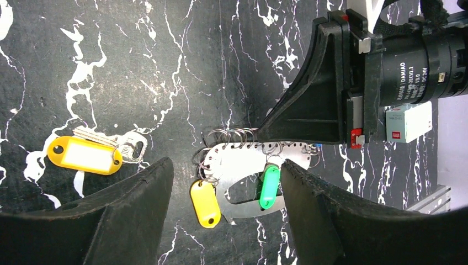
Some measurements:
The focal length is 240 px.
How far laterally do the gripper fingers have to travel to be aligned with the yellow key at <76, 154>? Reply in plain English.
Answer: About 10.8 centimetres to the left.
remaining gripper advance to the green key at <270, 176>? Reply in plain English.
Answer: 5.2 centimetres ahead.
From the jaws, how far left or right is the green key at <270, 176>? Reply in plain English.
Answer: Looks like 4.8 centimetres to the right.
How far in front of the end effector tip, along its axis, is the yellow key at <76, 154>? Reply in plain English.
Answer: Close to 1.6 centimetres.
